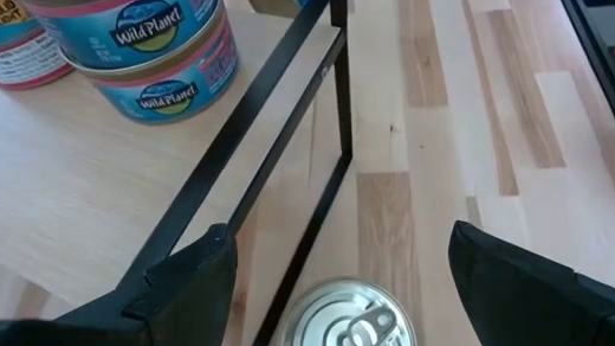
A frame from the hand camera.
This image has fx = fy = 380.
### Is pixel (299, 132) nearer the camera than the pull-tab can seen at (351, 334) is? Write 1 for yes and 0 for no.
0

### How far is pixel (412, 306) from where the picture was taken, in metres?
About 0.279 m

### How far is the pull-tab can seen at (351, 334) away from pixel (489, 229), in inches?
About 5.6 in

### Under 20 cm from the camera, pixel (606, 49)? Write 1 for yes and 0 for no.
0

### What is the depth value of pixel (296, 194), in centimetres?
About 34.2 cm

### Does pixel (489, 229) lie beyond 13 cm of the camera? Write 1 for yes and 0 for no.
1

